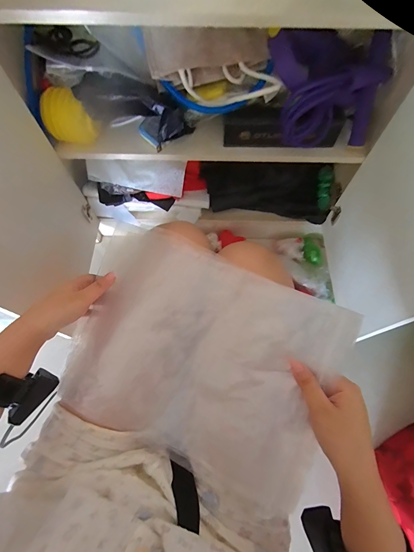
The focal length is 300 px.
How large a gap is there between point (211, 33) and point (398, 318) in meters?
0.609

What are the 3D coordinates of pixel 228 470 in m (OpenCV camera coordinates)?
(0.026, 0.240, 0.352)

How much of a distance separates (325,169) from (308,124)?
25.9cm

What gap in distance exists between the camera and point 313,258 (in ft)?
3.027

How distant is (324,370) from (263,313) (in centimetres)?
9.5

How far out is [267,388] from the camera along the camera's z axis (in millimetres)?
351

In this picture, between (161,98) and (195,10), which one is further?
(161,98)

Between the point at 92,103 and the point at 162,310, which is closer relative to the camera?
the point at 162,310

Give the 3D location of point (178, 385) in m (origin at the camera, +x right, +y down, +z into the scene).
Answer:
(-0.037, 0.142, 0.377)

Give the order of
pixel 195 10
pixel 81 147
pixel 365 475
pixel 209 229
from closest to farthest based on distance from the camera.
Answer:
pixel 365 475, pixel 195 10, pixel 81 147, pixel 209 229

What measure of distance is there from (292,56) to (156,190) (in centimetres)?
40.3

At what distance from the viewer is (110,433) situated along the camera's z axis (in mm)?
373

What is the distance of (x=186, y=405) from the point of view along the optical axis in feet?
1.222

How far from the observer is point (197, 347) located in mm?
386

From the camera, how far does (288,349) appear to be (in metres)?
0.354

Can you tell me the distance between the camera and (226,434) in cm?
35.7

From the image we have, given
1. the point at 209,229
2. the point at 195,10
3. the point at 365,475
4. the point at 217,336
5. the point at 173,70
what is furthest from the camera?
the point at 209,229

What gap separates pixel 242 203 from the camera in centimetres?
89.2

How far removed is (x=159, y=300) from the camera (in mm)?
402

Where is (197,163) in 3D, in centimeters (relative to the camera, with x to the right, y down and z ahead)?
(-2.7, -30.6, 83.4)

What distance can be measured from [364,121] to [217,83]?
30.7 centimetres

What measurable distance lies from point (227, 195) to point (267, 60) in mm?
352

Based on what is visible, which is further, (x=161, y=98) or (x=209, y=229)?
(x=209, y=229)
